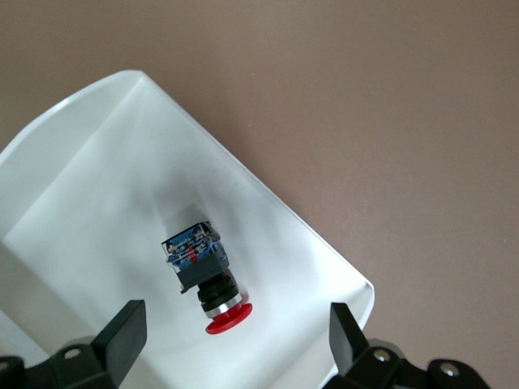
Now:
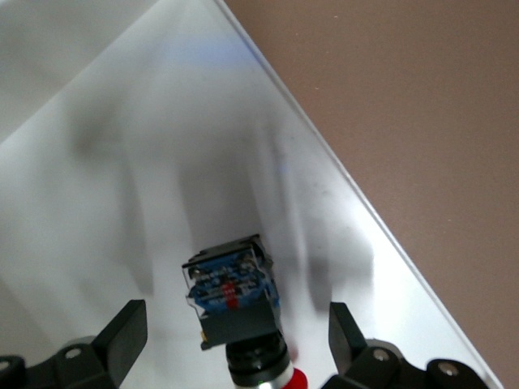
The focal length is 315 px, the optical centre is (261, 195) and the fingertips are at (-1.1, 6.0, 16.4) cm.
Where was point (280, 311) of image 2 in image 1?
[228, 263]
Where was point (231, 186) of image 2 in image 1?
[186, 194]
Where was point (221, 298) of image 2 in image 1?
[187, 258]
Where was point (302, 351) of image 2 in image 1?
[251, 293]
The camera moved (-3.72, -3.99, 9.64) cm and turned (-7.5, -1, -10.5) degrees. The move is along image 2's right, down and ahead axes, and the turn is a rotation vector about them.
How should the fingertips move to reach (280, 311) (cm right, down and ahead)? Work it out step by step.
In image 1: (228, 263)
Lens distortion: small
With the camera's turn undone = (228, 263) rotated by (7.5, 1, 10.5) degrees = (226, 214)
Shift in y = 214 - 311 = -97 px
Pixels from centre = 214 - 195 = 19 px
Depth = (focal length * move down - pixels from centre * move ahead) / shift = (315 * (-3.99) - 19 * 9.64) / (-97) = (-1256.85 - 183.16) / (-97) = -1440.01 / (-97) = 14.8 cm
Right of the camera = (x - centre x) * depth / focal length = (280 - 261) * 14.8 / 315 = 0.9 cm
Down from the camera = (y - centre y) * depth / focal length = (311 - 195) * 14.8 / 315 = 5.5 cm
From the fingertips = (right, down, depth) - fingertips = (0.9, 5.5, 14.8) - (-1.1, 6.0, 16.4) = (2.0, -0.5, -1.6) cm
Is that point where the fingertips would close? yes
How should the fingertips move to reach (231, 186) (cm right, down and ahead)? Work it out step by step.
In image 1: (186, 194)
Lens distortion: small
With the camera's turn undone = (186, 194) rotated by (7.5, 1, 10.5) degrees = (196, 139)
Shift in y = 139 - 186 = -47 px
Pixels from centre = 139 - 195 = -56 px
Depth = (focal length * move down - pixels from centre * move ahead) / shift = (315 * (-3.99) - (-56) * 9.64) / (-47) = (-1256.85 - (-539.84)) / (-47) = -717.01 / (-47) = 15.3 cm
Right of the camera = (x - centre x) * depth / focal length = (231 - 261) * 15.3 / 315 = -1.5 cm
Down from the camera = (y - centre y) * depth / focal length = (186 - 195) * 15.3 / 315 = -0.4 cm
From the fingertips = (right, down, depth) - fingertips = (-1.5, -0.4, 15.3) - (-1.1, 6.0, 16.4) = (-0.4, -6.4, -1.1) cm
Is that point where the fingertips would close? no
